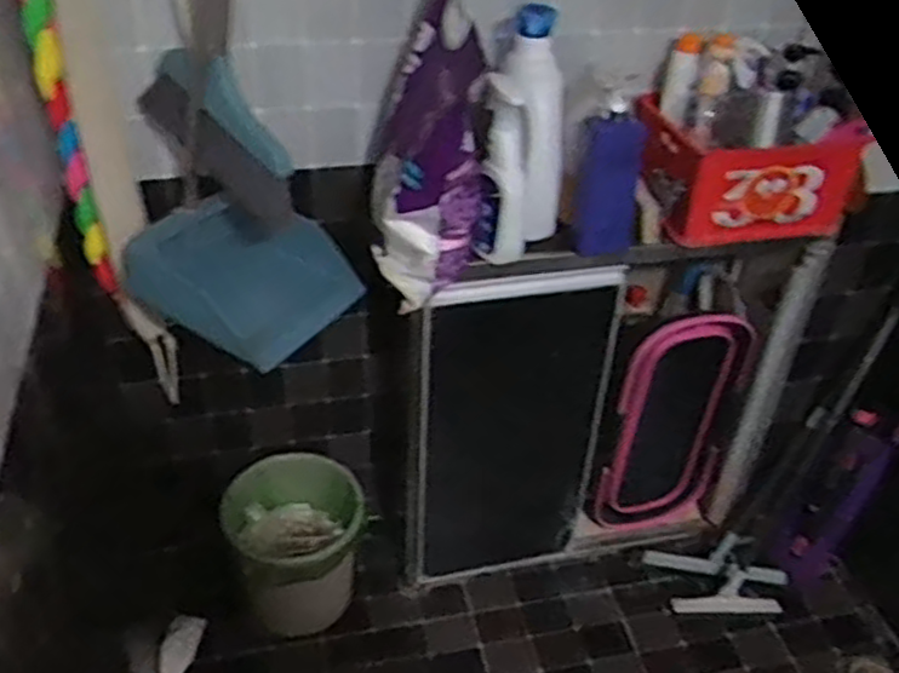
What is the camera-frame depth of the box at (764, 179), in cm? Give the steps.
Edges: (635, 110), (862, 159)
Actual size parallel to the image plane: about 37.9 cm
Size in pixels = sqrt((862 - 635)^2 + (159 - 110)^2) = 232 px
Focal length: about 850 px
Distance from the camera = focal length * actual size / size in pixels = 850 * 37.9 / 232 = 138.9 cm
